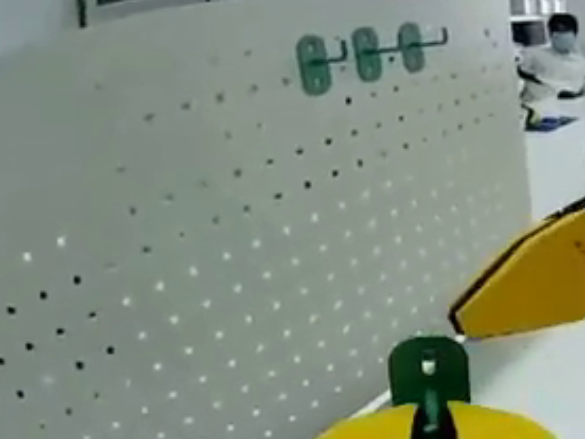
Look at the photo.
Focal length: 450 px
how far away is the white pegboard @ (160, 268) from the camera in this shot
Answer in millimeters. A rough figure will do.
288 mm
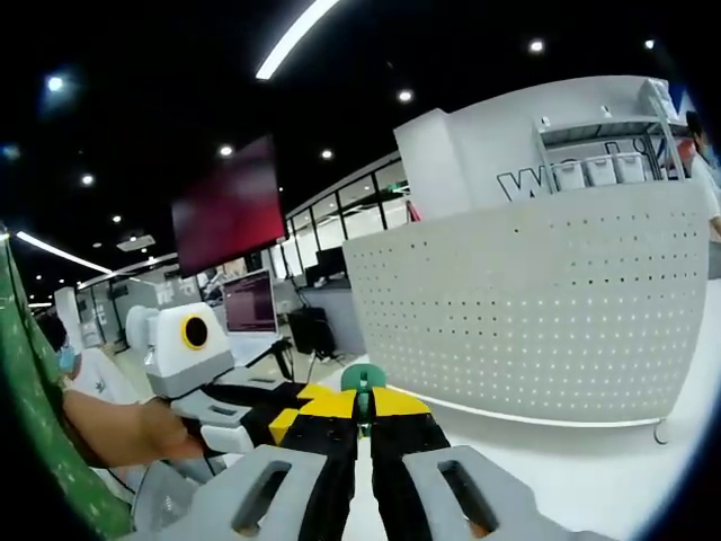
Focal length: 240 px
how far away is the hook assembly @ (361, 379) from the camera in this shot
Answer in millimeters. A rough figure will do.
126 mm
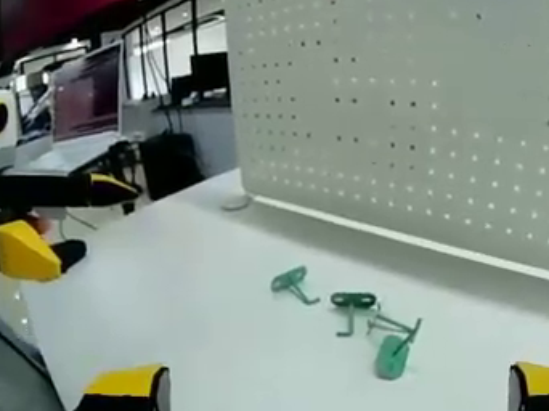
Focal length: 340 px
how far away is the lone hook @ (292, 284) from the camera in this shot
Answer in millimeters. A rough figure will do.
360 mm
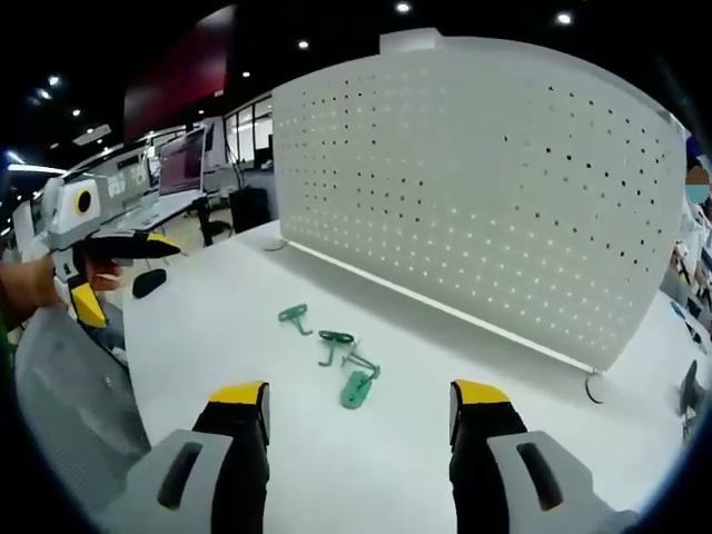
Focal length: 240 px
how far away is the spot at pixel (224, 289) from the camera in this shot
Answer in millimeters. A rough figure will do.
378 mm
